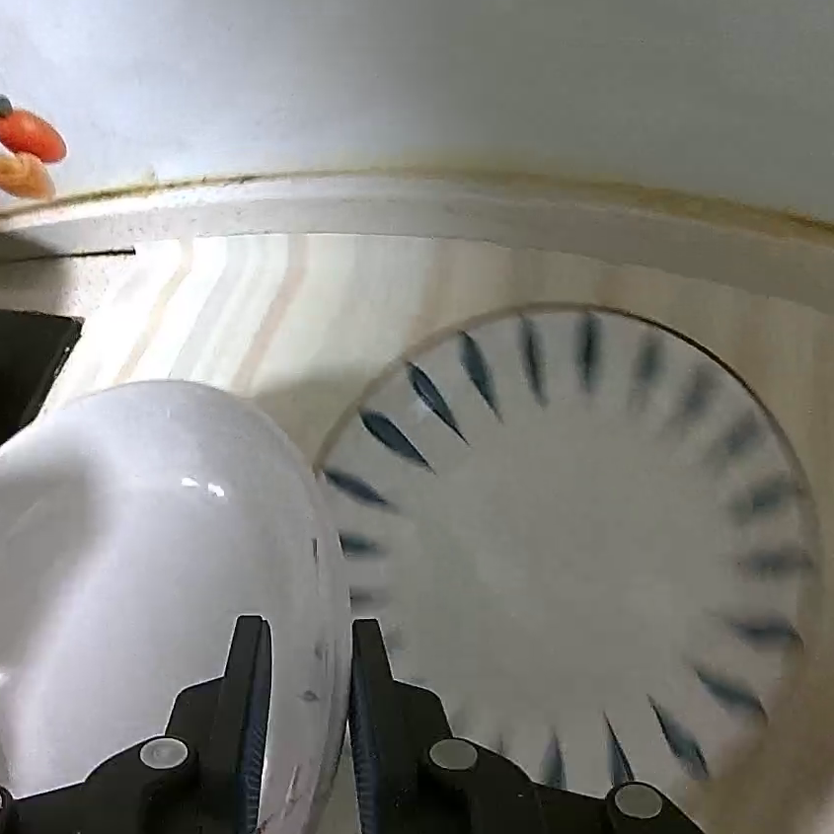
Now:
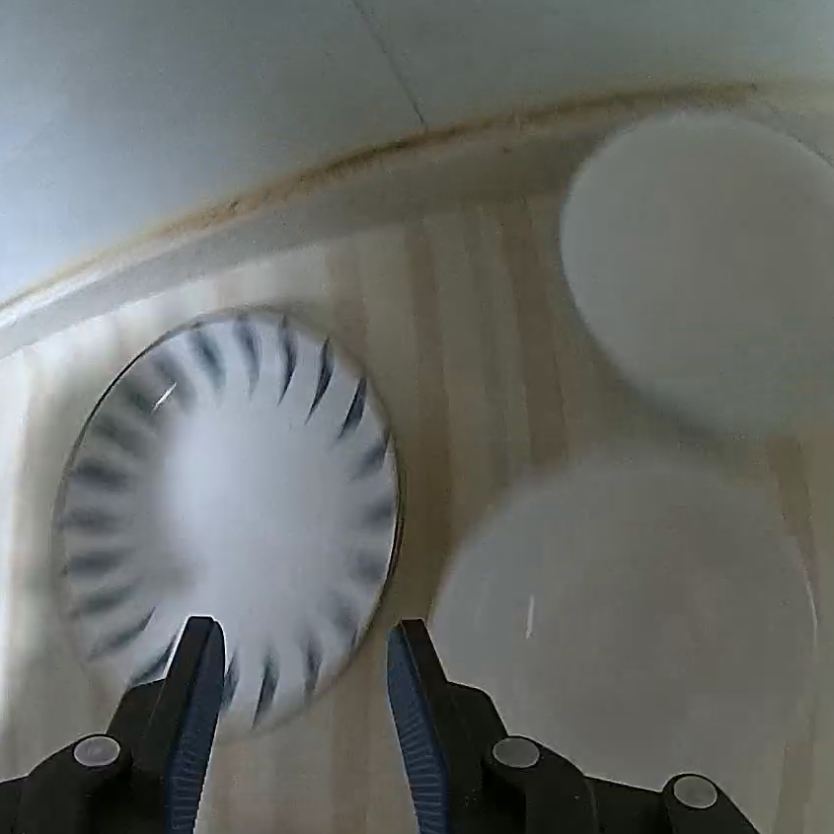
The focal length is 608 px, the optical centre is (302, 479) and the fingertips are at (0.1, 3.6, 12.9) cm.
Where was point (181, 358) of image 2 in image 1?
[550, 342]
